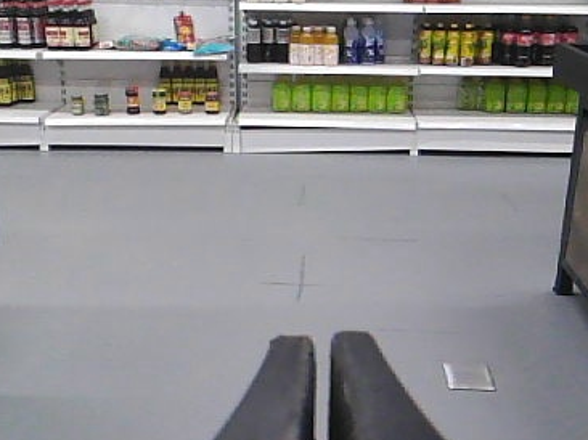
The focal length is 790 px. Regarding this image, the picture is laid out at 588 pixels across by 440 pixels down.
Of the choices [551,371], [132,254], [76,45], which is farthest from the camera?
[76,45]

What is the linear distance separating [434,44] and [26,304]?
2.385 metres

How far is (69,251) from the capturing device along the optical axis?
2.731 m

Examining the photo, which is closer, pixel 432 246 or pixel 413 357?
pixel 413 357

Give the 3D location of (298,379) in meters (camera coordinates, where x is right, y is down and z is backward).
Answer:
(0.000, 0.020, -0.101)

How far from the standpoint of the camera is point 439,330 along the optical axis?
2.196 meters

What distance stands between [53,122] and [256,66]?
102.3cm

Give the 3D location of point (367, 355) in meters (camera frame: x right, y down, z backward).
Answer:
(0.010, 0.018, -0.108)

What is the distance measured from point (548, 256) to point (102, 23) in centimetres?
261.5

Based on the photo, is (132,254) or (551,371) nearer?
(551,371)

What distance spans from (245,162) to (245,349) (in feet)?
5.875

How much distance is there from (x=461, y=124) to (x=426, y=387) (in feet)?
7.228

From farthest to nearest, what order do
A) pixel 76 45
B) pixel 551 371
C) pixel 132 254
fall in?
1. pixel 76 45
2. pixel 132 254
3. pixel 551 371

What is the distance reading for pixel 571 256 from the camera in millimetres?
2287

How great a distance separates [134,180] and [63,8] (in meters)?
1.009

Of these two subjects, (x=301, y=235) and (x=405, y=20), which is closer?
(x=301, y=235)

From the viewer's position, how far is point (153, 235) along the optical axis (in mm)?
2876

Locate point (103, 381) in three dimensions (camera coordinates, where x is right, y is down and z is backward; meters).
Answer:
(-0.459, 0.389, -1.948)

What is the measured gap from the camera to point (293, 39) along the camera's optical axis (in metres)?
3.860

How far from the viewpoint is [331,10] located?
3763 millimetres

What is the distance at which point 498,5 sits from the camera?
3.820 meters

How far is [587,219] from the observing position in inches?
84.16

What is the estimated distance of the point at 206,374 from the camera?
1971mm
